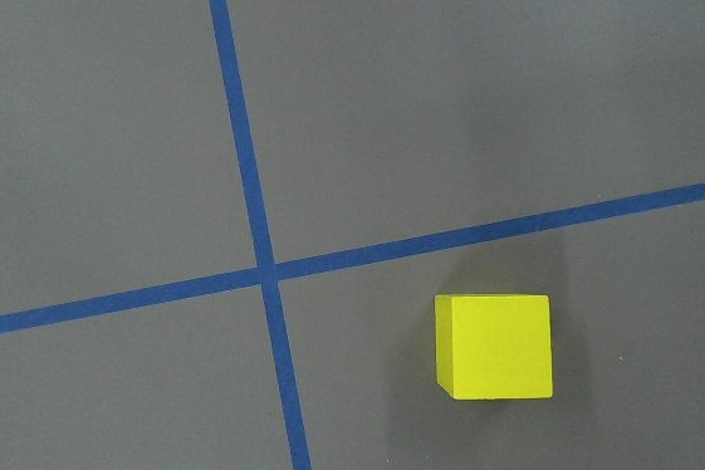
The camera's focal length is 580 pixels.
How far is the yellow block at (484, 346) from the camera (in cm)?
30.8
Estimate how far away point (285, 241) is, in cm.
33.6
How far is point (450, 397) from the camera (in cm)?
33.6
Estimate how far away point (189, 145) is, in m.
0.337
